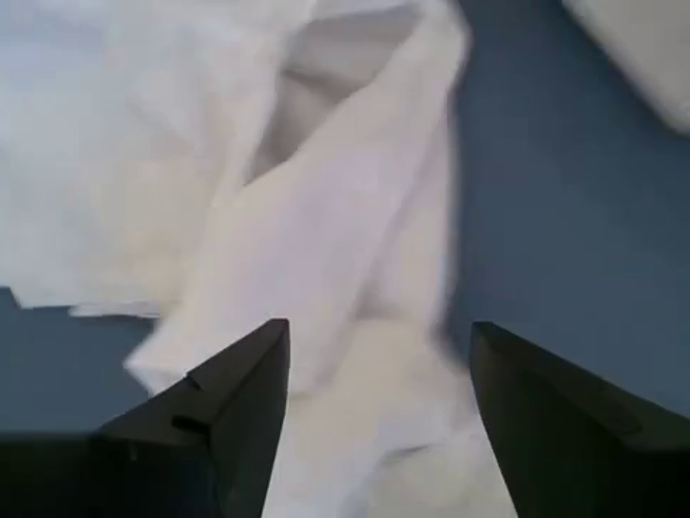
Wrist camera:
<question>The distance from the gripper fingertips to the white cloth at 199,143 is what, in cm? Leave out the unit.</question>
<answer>25.9</answer>
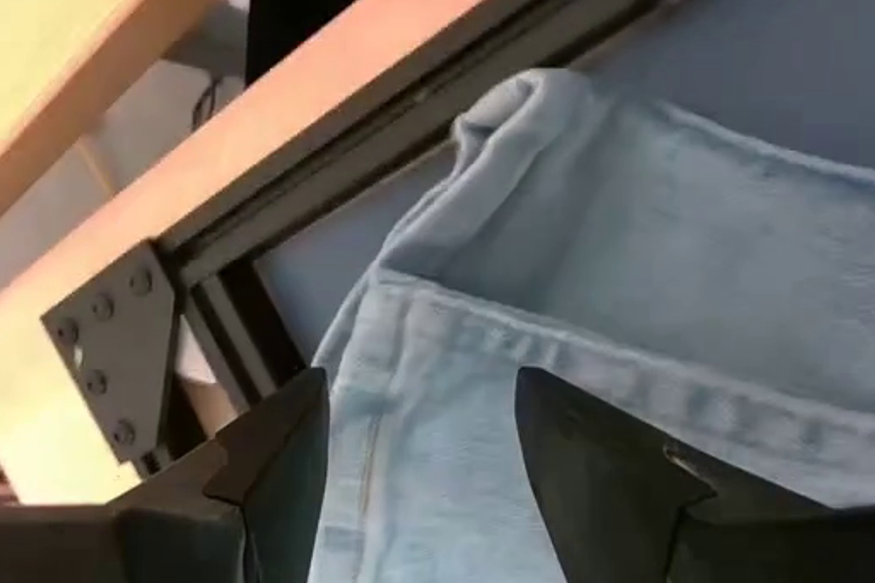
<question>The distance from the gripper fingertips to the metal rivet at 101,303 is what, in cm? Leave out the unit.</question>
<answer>11.6</answer>
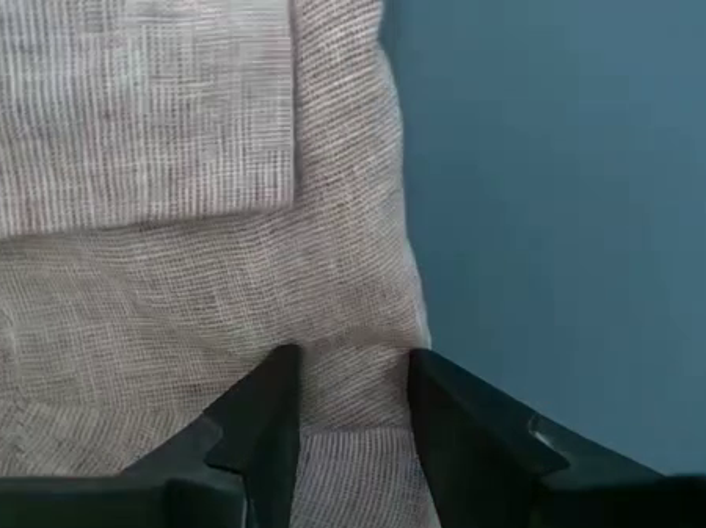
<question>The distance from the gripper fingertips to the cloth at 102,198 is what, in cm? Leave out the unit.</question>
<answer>6.2</answer>
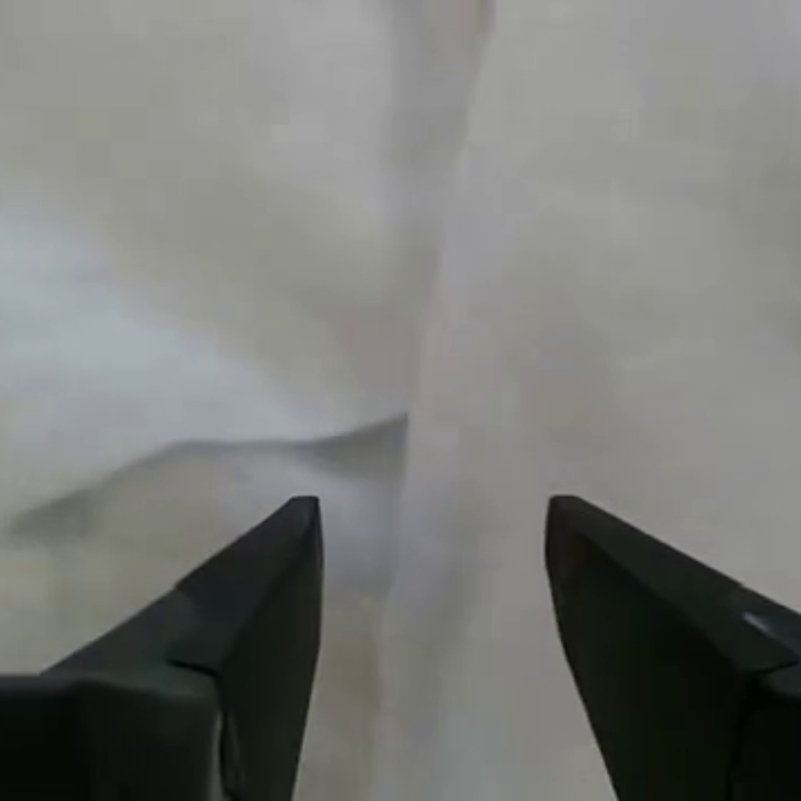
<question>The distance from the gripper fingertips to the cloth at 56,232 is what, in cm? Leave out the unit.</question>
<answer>9.4</answer>
